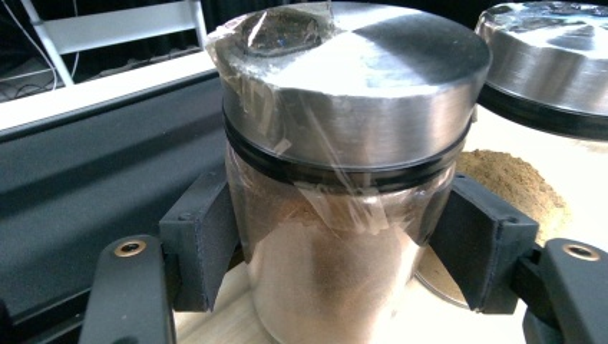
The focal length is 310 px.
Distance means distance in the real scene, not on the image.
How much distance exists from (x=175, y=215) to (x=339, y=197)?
0.131ft

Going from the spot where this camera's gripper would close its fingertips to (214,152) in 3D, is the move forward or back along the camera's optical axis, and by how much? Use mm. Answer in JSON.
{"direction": "forward", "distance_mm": 122}

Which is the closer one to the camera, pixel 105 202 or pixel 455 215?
pixel 455 215

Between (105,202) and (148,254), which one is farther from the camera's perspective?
(105,202)

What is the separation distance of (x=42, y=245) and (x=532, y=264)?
21.9 centimetres

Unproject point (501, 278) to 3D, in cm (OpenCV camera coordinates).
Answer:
(4.7, 2.6, 7.4)

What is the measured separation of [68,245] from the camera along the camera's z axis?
0.17 metres

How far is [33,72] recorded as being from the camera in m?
1.53

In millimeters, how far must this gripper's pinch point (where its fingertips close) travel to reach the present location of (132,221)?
131

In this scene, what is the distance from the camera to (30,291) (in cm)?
14.6

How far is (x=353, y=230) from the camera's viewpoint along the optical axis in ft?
0.22

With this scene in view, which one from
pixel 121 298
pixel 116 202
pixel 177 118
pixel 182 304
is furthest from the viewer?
pixel 177 118

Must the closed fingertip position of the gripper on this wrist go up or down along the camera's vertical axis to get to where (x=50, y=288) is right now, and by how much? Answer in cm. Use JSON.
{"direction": "down", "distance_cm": 4.8}

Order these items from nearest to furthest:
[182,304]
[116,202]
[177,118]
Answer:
1. [182,304]
2. [116,202]
3. [177,118]

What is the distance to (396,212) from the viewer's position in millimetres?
66

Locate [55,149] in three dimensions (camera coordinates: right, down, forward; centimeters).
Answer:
(-19.4, -1.8, 24.1)

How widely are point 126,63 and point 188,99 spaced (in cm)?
176.8

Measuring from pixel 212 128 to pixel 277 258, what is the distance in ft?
0.68

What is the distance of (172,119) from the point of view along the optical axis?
0.28 metres

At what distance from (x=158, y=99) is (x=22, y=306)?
0.708 ft

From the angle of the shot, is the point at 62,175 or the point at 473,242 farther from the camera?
the point at 62,175

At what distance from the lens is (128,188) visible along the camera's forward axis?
20.5 cm

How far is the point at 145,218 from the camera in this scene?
18.4 cm

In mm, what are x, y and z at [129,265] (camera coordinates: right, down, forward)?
(-35, 19, 62)

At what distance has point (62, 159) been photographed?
0.753ft

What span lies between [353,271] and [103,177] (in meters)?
0.21

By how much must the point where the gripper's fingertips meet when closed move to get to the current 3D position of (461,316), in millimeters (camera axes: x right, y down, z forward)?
(60, 57, 25)
